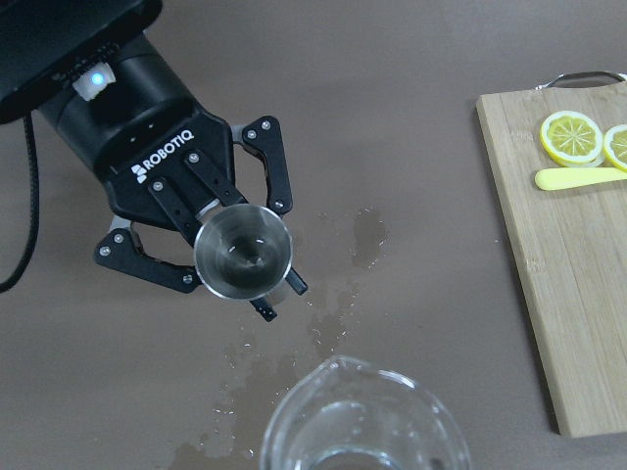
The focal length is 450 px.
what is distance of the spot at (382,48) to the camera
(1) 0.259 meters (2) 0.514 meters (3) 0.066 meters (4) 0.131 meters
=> 2
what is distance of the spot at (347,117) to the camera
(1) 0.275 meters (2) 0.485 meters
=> 2
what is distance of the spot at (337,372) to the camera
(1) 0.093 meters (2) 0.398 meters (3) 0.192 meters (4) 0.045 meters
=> 2
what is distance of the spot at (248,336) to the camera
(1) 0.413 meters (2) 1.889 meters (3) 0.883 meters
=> 1
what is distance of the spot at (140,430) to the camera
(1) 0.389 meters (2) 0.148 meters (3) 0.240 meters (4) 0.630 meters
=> 1
